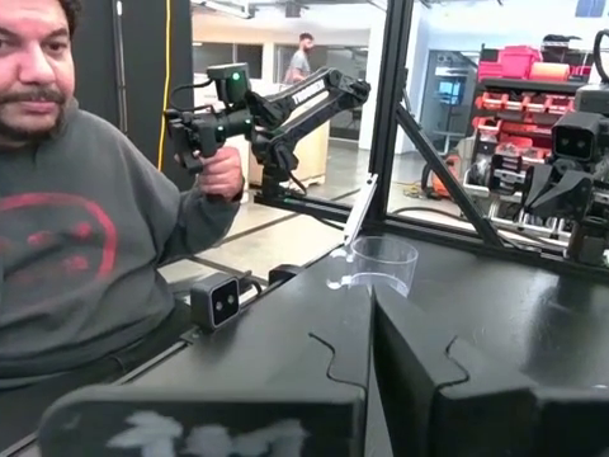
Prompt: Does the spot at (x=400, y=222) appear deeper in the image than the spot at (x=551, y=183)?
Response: Yes

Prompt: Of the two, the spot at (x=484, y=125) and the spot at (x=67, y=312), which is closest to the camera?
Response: The spot at (x=67, y=312)

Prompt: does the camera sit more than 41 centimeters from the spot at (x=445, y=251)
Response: Yes

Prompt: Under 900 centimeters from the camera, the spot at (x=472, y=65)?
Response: Yes

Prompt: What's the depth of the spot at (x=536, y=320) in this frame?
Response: About 8.6 centimeters

